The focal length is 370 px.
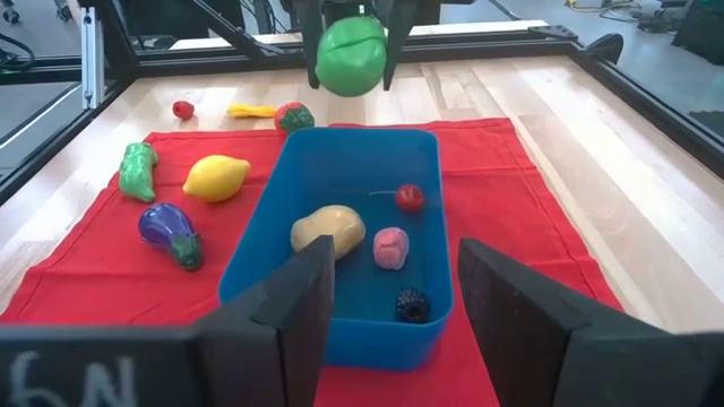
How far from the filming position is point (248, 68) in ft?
1.940

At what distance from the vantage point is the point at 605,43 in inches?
21.08

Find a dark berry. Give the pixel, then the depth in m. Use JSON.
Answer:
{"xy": [411, 303], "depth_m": 0.241}

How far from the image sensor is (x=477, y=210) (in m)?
0.330

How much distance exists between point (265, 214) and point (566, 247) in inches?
9.36

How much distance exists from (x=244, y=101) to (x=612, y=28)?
3.764m

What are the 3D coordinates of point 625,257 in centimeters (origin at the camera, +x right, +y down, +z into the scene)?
(20.6, 4.3, 28.4)

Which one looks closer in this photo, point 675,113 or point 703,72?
point 675,113

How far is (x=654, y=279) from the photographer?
0.268m

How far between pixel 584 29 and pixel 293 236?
380.2 centimetres

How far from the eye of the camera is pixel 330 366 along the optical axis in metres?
0.226

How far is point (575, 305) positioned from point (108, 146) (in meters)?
0.521

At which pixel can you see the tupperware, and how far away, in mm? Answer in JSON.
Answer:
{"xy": [339, 170], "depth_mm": 342}

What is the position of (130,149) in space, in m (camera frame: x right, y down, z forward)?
(-0.243, -0.055, 0.381)

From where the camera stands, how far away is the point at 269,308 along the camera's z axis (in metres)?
0.066

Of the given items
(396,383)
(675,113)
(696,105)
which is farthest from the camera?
(696,105)

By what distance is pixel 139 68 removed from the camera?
1.930ft

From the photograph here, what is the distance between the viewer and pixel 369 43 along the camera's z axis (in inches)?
9.46

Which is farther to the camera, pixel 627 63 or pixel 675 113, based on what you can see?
pixel 627 63
